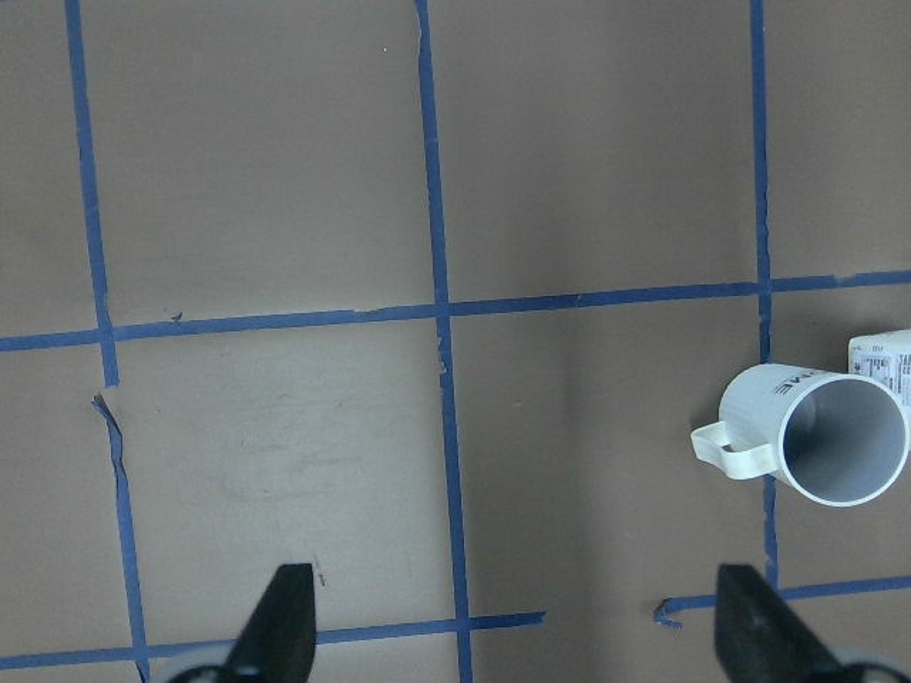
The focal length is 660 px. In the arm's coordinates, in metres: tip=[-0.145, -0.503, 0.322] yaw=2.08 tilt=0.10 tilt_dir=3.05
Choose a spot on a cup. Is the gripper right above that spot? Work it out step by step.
Cup: pixel (820, 430)
Where the gripper would land: (455, 410)
Gap right in the image ~ 0.263 m
Gap up in the image ~ -0.019 m
Image right, in the arm's axes = (cos(yaw), sin(yaw)) = (cos(2.08), sin(2.08)) = (-0.487, 0.873)
Image up, in the arm's axes = (-sin(yaw), cos(yaw)) = (-0.873, -0.487)
Move = gap right * image right + gap up * image up = 0.263 * (-0.487, 0.873) + (-0.019) * (-0.873, -0.487) = (-0.111, 0.239) m
New position = tip + move = (-0.145, -0.503) + (-0.111, 0.239) = (-0.256, -0.264) m
Length of the move = sqrt((-0.111)**2 + 0.239**2) = 0.264 m
Lined up (within 0.02 m)? 0.264 >= 0.02, so no
